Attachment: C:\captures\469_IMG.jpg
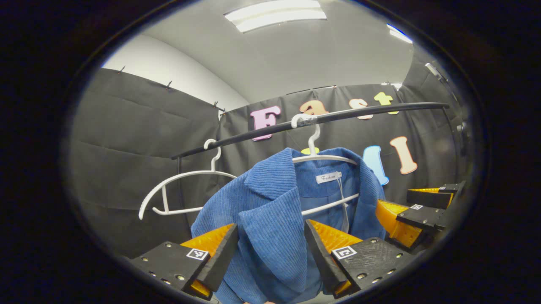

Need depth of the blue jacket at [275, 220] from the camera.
0.5 ft

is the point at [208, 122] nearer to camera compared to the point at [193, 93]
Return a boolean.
true

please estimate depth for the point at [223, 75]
6.3 ft

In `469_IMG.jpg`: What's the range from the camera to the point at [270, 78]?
7.1 ft

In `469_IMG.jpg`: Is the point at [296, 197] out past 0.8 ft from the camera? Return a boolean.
false

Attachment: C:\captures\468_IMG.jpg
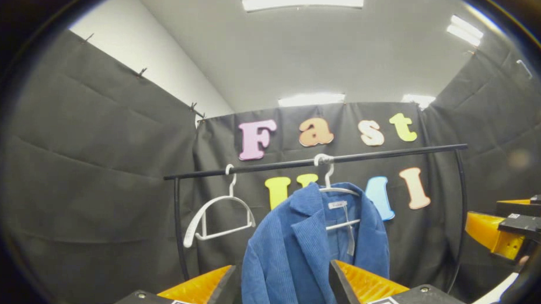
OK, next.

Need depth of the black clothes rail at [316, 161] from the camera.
1.5 ft

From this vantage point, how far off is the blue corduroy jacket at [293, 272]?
1.0 ft

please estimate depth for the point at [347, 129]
3.9 ft

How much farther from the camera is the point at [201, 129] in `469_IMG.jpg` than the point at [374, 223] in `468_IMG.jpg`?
2.3 ft

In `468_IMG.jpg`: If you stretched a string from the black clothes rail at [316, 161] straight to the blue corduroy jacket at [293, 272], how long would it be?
1.0 ft

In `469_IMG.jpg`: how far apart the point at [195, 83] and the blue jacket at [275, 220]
6.6 ft

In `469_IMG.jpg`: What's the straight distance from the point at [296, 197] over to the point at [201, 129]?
3.9 ft

